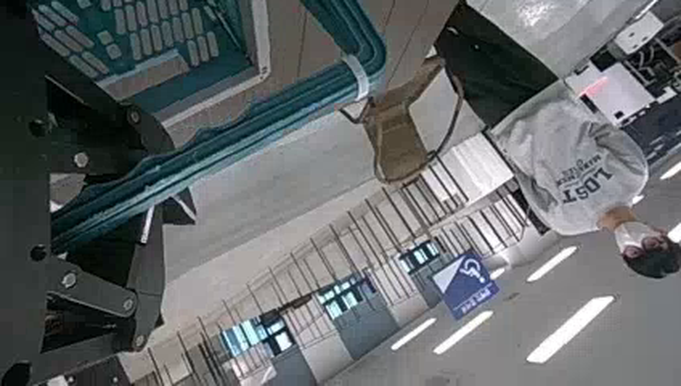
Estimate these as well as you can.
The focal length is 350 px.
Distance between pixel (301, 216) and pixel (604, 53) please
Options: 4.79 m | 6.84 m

4.79 m

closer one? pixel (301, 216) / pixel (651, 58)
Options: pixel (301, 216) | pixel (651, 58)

pixel (301, 216)

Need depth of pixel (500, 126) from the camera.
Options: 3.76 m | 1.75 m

1.75 m

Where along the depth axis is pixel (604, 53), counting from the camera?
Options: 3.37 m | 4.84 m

4.84 m

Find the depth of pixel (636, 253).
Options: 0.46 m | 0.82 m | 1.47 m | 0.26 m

1.47 m

